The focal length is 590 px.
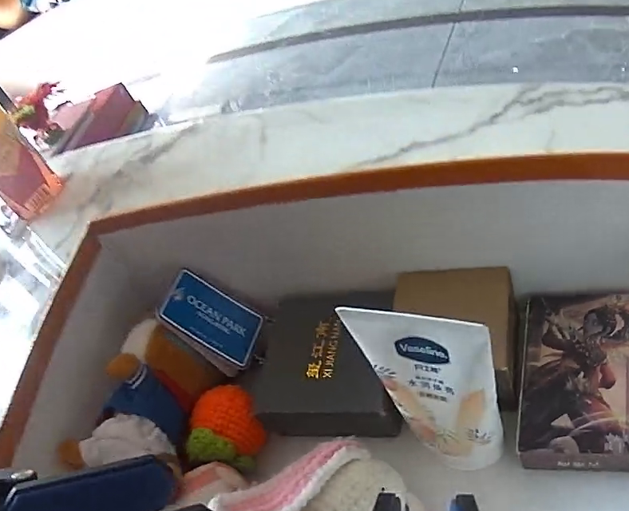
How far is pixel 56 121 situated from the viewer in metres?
0.992

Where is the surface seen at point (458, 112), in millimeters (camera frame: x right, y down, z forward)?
(110, -116, 459)

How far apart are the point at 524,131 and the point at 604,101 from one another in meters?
0.071

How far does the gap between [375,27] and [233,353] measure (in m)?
1.338

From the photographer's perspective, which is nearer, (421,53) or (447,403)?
(447,403)

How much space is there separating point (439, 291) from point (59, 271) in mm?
398

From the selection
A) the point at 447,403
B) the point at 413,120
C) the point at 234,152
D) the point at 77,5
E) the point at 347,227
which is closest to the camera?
the point at 447,403

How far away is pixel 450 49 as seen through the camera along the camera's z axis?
1297mm

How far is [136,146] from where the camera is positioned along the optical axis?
2.085 ft

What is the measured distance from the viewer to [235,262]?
334 mm

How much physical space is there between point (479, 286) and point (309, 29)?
4.900 feet

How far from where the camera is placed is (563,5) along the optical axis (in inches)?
50.19

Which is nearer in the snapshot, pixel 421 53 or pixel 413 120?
pixel 413 120

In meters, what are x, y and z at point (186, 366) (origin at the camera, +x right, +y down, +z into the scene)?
(-0.072, 0.059, 0.326)

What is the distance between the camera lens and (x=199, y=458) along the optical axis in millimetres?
295

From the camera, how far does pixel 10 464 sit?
262mm

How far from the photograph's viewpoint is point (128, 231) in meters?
0.333

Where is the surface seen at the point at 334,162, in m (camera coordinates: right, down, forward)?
(0.015, -0.074, 0.473)

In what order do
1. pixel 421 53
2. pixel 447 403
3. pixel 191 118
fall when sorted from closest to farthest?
pixel 447 403 < pixel 421 53 < pixel 191 118

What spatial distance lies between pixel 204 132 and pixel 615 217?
0.437m

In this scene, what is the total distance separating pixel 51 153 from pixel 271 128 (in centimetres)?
55.0

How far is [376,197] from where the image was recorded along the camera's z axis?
271mm

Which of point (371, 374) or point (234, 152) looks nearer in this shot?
point (371, 374)
